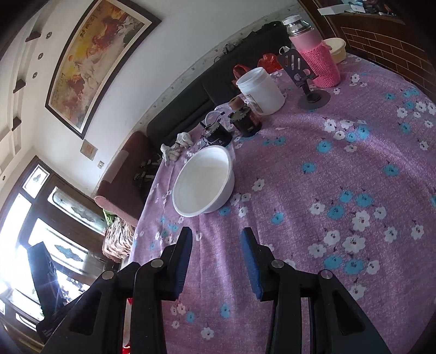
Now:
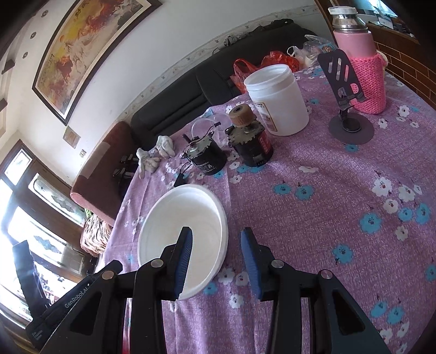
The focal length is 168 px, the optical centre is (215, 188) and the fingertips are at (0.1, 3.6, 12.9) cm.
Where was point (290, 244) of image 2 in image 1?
[273, 170]
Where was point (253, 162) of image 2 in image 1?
[248, 132]
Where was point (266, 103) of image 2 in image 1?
[251, 94]
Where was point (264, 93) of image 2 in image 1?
[249, 87]
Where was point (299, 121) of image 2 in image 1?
[277, 103]
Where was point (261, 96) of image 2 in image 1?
[247, 90]
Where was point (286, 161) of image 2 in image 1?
[268, 127]
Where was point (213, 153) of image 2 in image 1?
[222, 133]
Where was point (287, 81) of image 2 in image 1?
[263, 76]
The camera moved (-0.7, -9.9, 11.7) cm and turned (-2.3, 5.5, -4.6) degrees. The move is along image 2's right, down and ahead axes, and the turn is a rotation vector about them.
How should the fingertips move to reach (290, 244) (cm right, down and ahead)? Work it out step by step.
In image 1: (273, 170)
Lens distortion: too large to triangulate
Estimated depth ≈ 16.6 cm
Right of the camera ≈ 8.4 cm
Down from the camera ≈ 6.3 cm
From the fingertips = (right, down, depth) - fingertips = (8.4, 6.3, 16.6) - (0.1, 3.6, 12.9) = (8.3, 2.7, 3.7) cm
Would the fingertips close on that exact spot? no
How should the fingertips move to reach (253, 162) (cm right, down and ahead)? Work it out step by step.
In image 1: (248, 132)
Lens distortion: too large to triangulate
Estimated depth ≈ 25.5 cm
Right of the camera ≈ 6.0 cm
Down from the camera ≈ -4.0 cm
From the fingertips = (right, down, depth) - fingertips = (6.0, -4.0, 25.5) - (0.1, 3.6, 12.9) = (5.9, -7.6, 12.6) cm
Would the fingertips close on that exact spot? no
